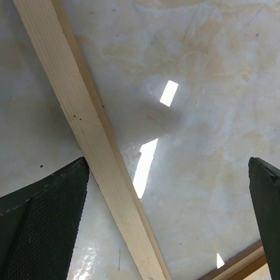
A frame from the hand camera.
Gripper pointing at the rail near (80, 117) with under 2cm of offset from its axis?
no
Ignoring left-right and up-down, how far ahead of the fingers along the gripper's axis is the rail near (80, 117)?
1.0cm
